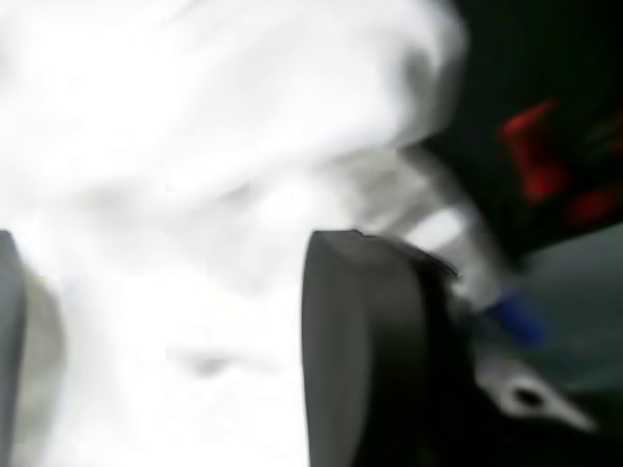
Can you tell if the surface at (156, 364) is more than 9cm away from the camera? Yep
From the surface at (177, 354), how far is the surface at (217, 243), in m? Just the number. 0.05
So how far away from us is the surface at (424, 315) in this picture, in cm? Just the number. 8
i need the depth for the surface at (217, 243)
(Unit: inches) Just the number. 10
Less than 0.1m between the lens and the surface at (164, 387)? Nope
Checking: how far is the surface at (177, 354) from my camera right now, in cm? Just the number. 22
